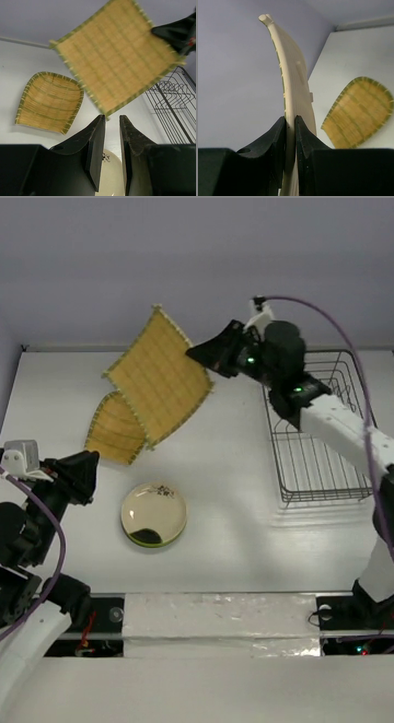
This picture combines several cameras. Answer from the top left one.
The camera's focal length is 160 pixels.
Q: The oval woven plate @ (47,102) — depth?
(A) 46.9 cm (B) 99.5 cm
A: (A) 46.9 cm
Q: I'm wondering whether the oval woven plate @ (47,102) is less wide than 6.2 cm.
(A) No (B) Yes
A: (A) No
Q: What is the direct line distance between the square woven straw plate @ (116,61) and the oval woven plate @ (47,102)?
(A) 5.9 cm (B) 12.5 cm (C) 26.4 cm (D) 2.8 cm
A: (C) 26.4 cm
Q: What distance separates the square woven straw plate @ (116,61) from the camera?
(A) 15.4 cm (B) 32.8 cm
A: (B) 32.8 cm
